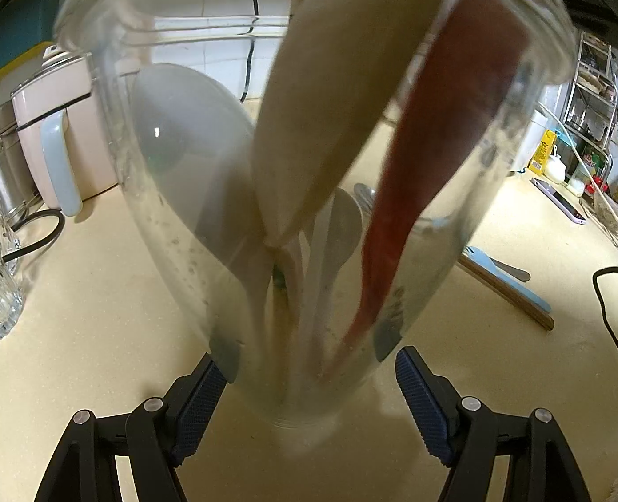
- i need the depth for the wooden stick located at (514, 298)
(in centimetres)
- Maybe 18.2 centimetres.
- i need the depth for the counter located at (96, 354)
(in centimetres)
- Maybe 12.4 centimetres.
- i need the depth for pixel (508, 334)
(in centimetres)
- Maybe 15.6 centimetres.
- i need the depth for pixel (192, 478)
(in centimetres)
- Maybe 8.5 centimetres.
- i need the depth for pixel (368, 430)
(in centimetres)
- Maybe 11.2 centimetres.
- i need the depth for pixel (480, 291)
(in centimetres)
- Maybe 18.6 centimetres.
